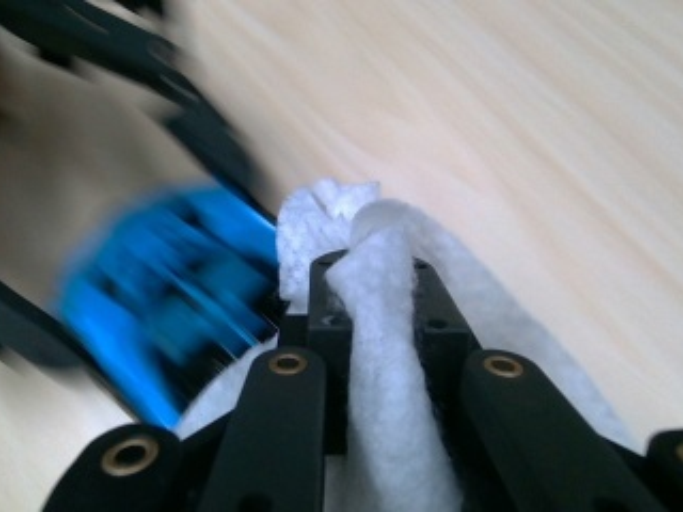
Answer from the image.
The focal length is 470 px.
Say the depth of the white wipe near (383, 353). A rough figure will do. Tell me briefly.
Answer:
It's 77 millimeters away.
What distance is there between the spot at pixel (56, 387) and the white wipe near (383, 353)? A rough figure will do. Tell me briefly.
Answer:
It comes to 114 millimeters.
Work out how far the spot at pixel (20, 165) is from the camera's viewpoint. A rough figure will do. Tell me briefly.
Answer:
Depth: 174 millimeters.
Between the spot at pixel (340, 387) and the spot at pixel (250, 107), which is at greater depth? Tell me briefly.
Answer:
The spot at pixel (250, 107), I'd say.
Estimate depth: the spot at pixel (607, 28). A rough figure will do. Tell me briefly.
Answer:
The camera is 212 millimeters from the spot at pixel (607, 28).
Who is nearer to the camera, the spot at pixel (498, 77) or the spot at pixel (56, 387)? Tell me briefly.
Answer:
Should be the spot at pixel (56, 387).
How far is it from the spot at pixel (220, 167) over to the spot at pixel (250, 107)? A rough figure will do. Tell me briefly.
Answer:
approx 57 millimeters
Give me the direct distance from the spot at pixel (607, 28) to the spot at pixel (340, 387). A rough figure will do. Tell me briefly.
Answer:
Best guess: 218 millimeters.
